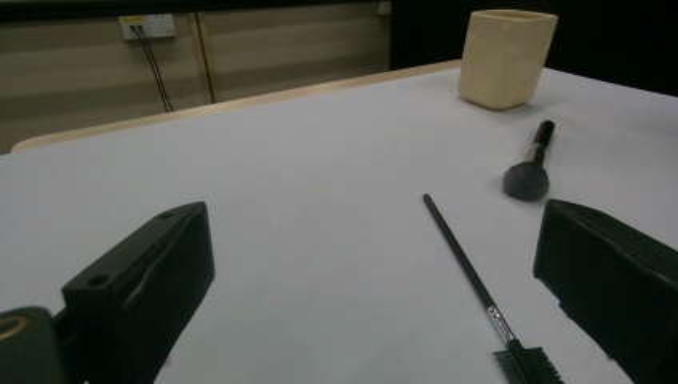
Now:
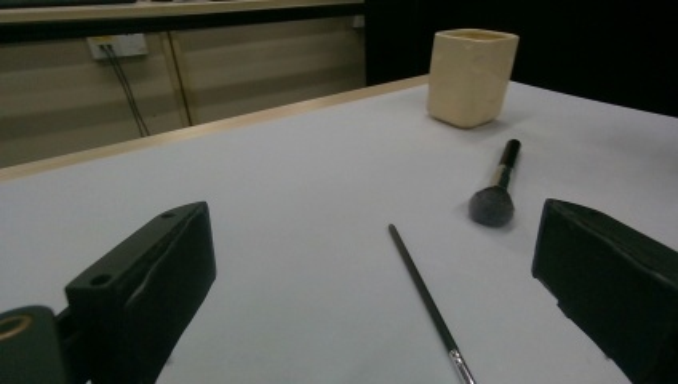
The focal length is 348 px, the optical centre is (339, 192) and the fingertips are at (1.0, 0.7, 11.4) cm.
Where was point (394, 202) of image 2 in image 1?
[427, 175]
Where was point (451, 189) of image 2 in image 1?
[485, 165]
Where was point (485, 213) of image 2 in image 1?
[520, 187]
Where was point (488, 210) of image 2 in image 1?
[523, 183]
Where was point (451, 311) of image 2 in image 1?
[488, 273]
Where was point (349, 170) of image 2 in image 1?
[381, 144]
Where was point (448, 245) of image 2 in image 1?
[482, 215]
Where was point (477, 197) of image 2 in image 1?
[512, 171]
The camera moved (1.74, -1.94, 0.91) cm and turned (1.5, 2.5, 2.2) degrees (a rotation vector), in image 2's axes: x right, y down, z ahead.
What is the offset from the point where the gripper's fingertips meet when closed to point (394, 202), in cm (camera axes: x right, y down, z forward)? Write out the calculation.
Same point in image 1: (427, 175)
Lens distortion: small
Without the rotation = (427, 175) rotated by (-1.5, -2.5, -2.2) degrees = (410, 181)
Parallax in y = 181 - 202 = -21 px
Pixels from centre = 181 - 192 = -11 px
Depth = (focal length · move down - pixels from centre · move ahead) / parallax = (348 · (-1.94) - (-11) · 0.91) / (-21) = (-675.12 - (-10.01)) / (-21) = -665.11 / (-21) = 31.7 cm
Right of the camera = (x - centre x) · depth / focal length = (394 - 339) · 31.7 / 348 = 5.0 cm
Down from the camera = (y - centre y) · depth / focal length = (202 - 192) · 31.7 / 348 = 0.9 cm
Offset = (right, down, depth) - fingertips = (5.0, 0.9, 31.7) - (1.0, 0.7, 11.4) = (4.0, 0.2, 20.3) cm
Is that point where the fingertips would close? no
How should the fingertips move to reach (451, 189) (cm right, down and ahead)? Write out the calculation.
Same point in image 1: (485, 165)
Lens distortion: small
Without the rotation = (485, 165) rotated by (-1.5, -2.5, -2.2) degrees = (466, 169)
Parallax in y = 169 - 189 = -20 px
Pixels from centre = 169 - 192 = -23 px
Depth = (focal length · move down - pixels from centre · move ahead) / parallax = (348 · (-1.94) - (-23) · 0.91) / (-20) = (-675.12 - (-20.93)) / (-20) = -654.19 / (-20) = 32.7 cm
Right of the camera = (x - centre x) · depth / focal length = (451 - 339) · 32.7 / 348 = 10.5 cm
Down from the camera = (y - centre y) · depth / focal length = (189 - 192) · 32.7 / 348 = -0.3 cm
Offset = (right, down, depth) - fingertips = (10.5, -0.3, 32.7) - (1.0, 0.7, 11.4) = (9.5, -1.0, 21.3) cm
Is that point where the fingertips would close? no
